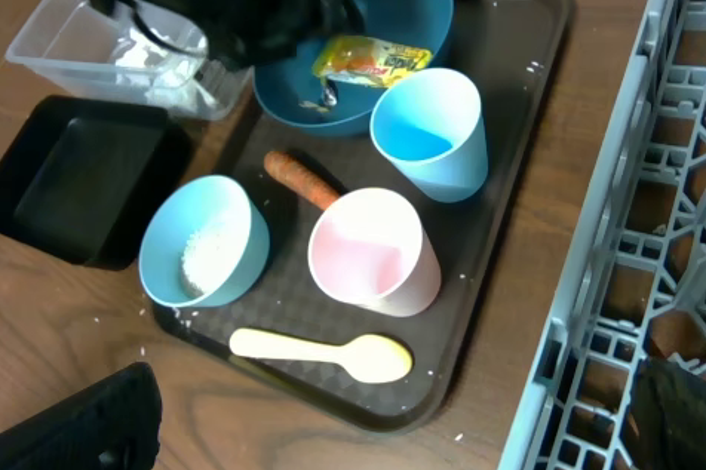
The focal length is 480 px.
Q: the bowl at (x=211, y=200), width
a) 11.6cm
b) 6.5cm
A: a
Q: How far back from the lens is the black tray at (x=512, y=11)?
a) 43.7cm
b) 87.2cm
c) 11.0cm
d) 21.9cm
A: a
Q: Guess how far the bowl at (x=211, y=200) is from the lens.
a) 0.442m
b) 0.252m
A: a
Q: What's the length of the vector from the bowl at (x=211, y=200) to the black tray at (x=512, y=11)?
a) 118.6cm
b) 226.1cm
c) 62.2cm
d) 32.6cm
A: d
